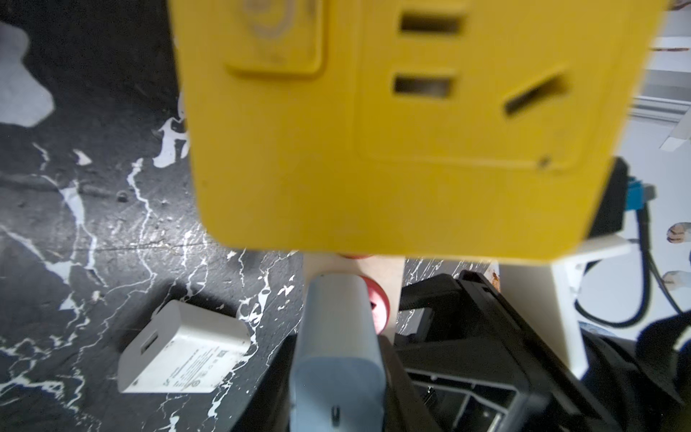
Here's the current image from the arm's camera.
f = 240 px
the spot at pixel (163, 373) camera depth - 14cm
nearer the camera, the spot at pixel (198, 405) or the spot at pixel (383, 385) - the spot at pixel (383, 385)
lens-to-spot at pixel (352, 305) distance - 8cm
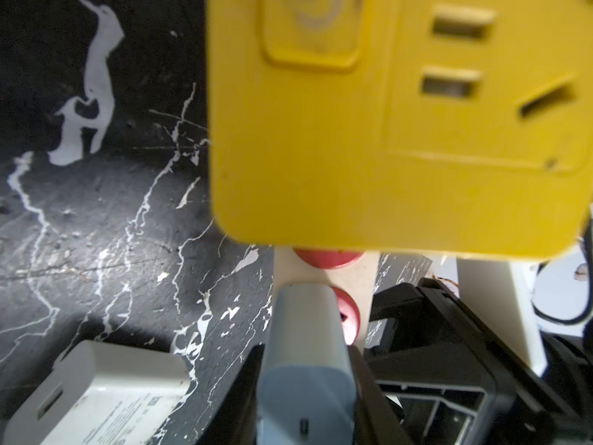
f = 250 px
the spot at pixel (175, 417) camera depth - 20cm
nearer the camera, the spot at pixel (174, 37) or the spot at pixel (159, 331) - the spot at pixel (174, 37)
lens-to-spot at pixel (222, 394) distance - 23cm
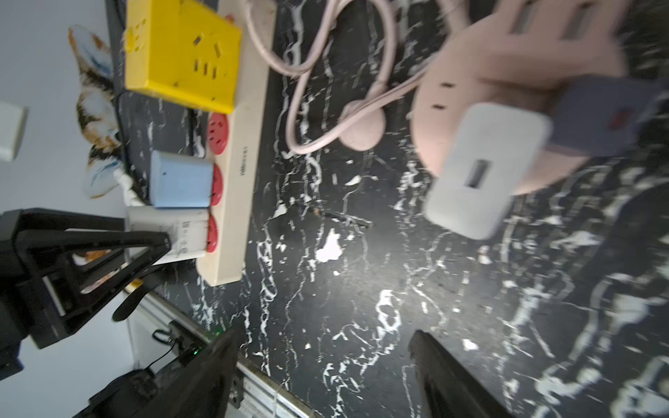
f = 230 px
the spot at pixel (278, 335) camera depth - 32cm
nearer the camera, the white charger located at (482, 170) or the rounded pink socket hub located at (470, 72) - the white charger
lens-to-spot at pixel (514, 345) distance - 19cm
